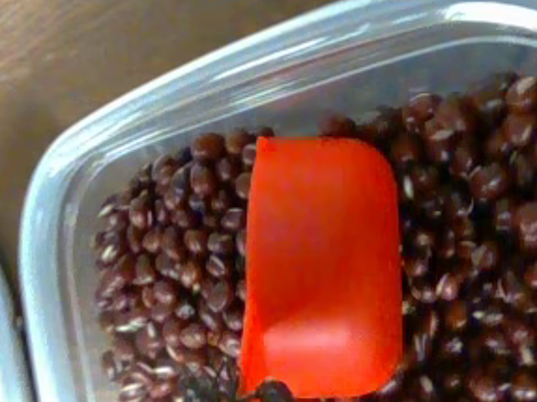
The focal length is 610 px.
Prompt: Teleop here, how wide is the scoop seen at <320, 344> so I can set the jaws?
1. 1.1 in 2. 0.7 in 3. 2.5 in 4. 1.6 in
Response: 1

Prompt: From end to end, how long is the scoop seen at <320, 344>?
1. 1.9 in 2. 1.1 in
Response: 1

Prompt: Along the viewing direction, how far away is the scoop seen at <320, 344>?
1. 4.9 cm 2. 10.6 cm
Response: 2

